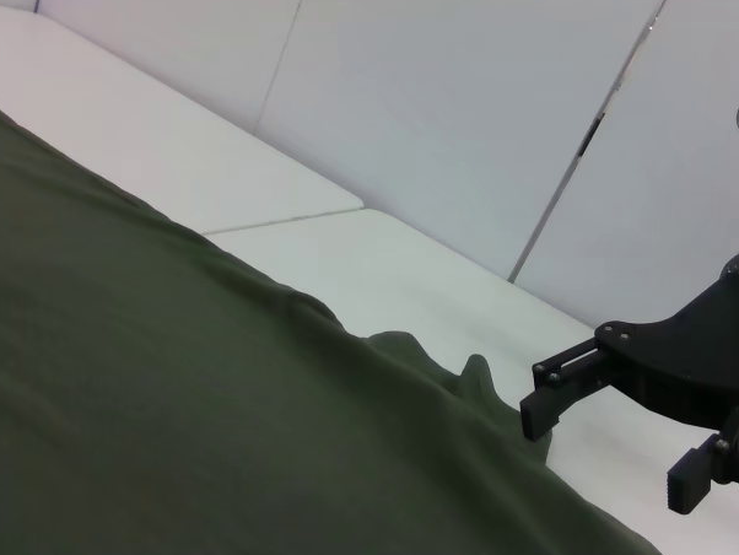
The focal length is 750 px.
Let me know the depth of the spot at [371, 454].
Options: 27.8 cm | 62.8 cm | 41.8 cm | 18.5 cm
41.8 cm

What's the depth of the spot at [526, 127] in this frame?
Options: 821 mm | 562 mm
821 mm

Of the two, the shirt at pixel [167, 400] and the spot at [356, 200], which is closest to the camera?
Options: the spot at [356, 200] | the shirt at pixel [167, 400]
the shirt at pixel [167, 400]

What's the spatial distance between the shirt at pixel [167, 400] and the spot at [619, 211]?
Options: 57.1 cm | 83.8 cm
57.1 cm

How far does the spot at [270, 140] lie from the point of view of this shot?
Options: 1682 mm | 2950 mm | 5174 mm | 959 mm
959 mm

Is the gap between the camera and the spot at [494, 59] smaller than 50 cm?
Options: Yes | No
No

